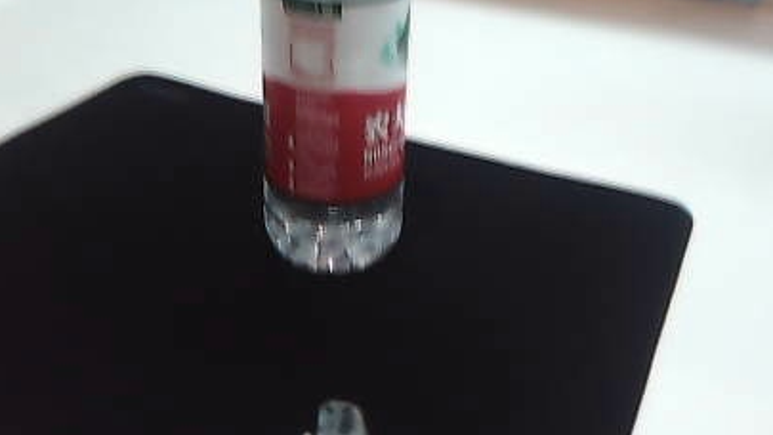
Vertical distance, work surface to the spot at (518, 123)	0.0 inches
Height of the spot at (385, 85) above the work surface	3.7 inches
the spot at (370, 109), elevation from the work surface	3.3 inches
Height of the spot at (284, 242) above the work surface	0.6 inches
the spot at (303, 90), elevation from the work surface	3.7 inches
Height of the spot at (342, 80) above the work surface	3.9 inches
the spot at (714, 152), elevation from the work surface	0.0 inches
